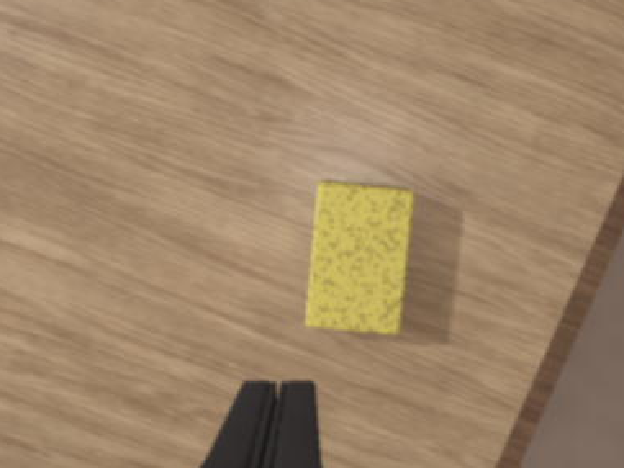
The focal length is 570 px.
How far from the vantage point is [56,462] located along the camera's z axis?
0.450 metres

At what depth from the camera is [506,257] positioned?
0.406 meters

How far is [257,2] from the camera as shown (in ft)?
1.246

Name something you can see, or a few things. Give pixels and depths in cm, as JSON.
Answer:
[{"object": "sponge", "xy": [359, 257], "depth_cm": 38.2}]

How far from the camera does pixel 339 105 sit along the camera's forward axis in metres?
0.391

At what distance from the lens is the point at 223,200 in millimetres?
407

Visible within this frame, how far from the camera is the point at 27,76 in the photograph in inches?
15.58

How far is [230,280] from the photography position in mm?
418

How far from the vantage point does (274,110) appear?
15.48 inches
